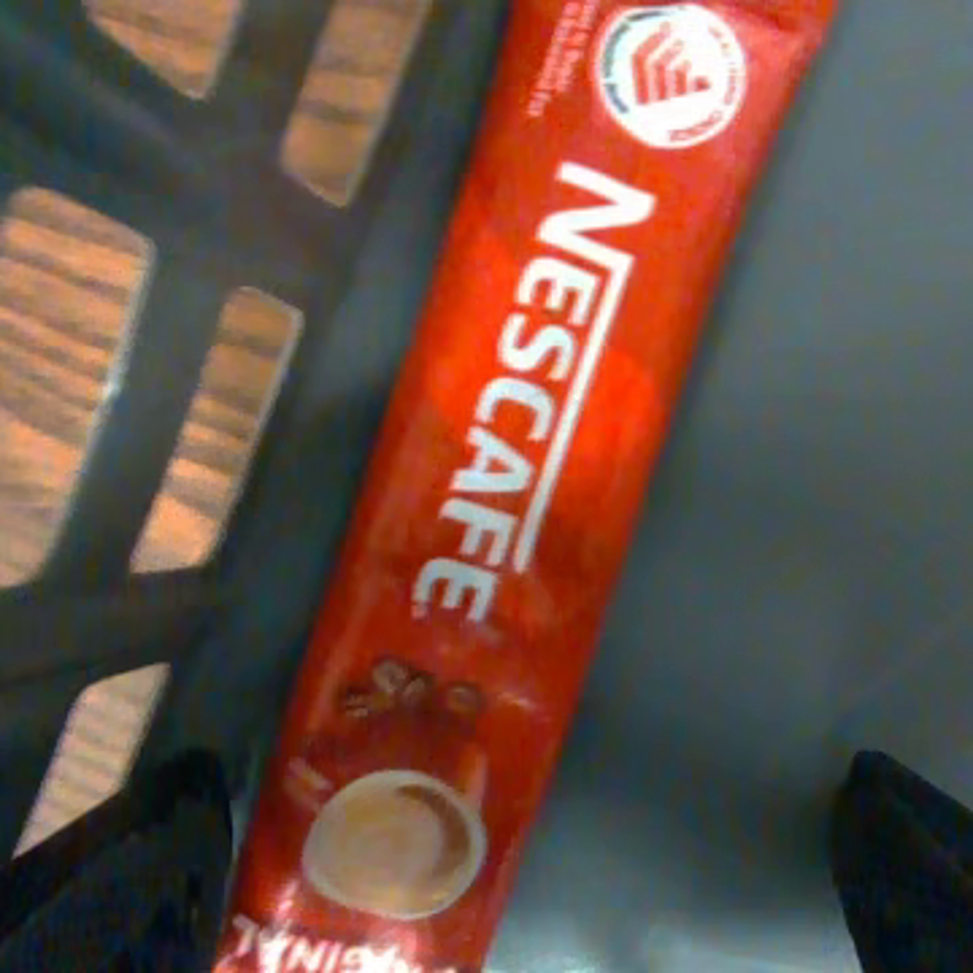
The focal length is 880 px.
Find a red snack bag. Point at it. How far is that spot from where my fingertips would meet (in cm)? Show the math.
Where the fingertips would meet: at (517, 798), depth ~ 9.5 cm
Red snack bag: at (641, 85), depth ~ 8.3 cm
Forward = object depth - fingertip depth = 8.3 - 9.5 = -1.2 cm
Right of the fingertips ~ 1.2 cm
Down from the fingertips ~ -7.2 cm
Distance = sqrt(forward**2 + right**2 + down**2) = sqrt((-1.2)**2 + 1.2**2 + (-7.2)**2) = 7.4 cm
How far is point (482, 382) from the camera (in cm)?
8.4
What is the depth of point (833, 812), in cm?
9.7
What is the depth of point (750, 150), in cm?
8.5
